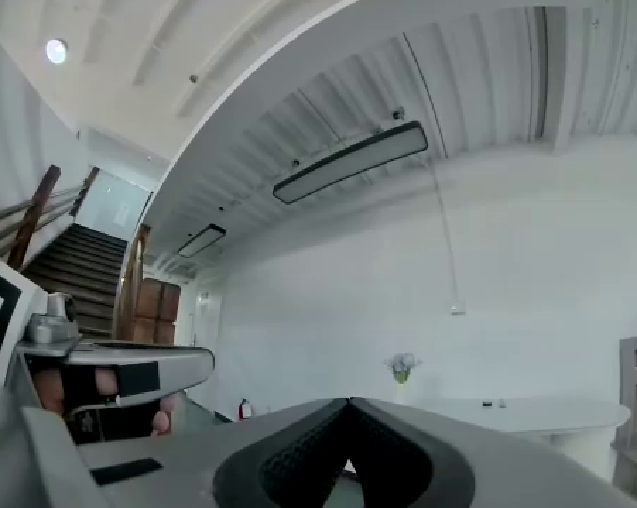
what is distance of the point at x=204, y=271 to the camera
3.921 m.
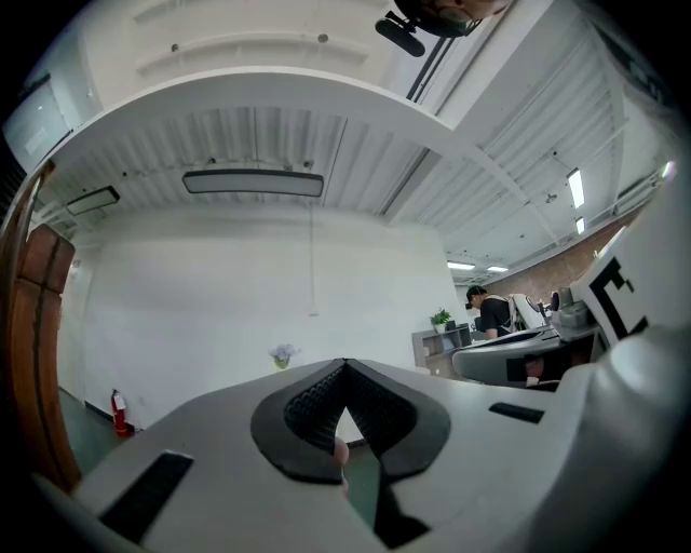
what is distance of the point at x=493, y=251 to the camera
3.531 m.
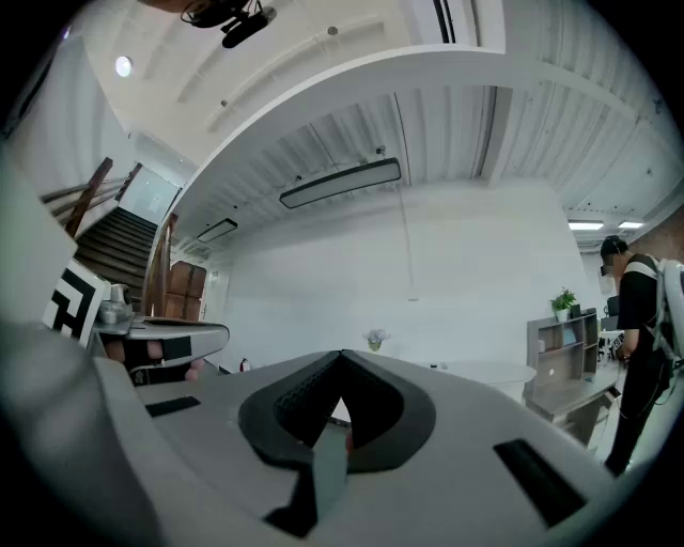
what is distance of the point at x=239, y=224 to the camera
2.607 m.
